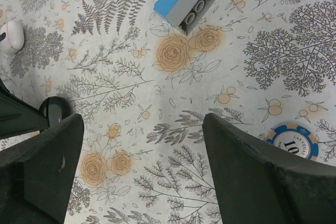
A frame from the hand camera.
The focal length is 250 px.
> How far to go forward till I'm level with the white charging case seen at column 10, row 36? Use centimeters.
23.6 cm
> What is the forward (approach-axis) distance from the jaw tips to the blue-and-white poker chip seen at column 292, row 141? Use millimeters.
25 mm
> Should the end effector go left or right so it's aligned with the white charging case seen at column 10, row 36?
left
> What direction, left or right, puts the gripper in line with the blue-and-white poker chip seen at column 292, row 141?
right
